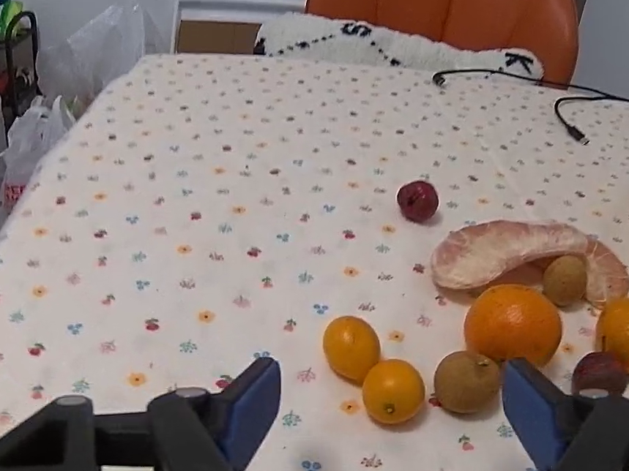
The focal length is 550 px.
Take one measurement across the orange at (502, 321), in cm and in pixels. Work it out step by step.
Real size: about 4.3 cm
Endpoints: (466, 317), (562, 329)
Size in the image = sqrt((562 - 466)^2 + (329 - 317)^2) = 97 px
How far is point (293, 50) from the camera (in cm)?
80.8
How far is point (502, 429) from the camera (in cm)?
21.5
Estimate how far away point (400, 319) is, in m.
0.258
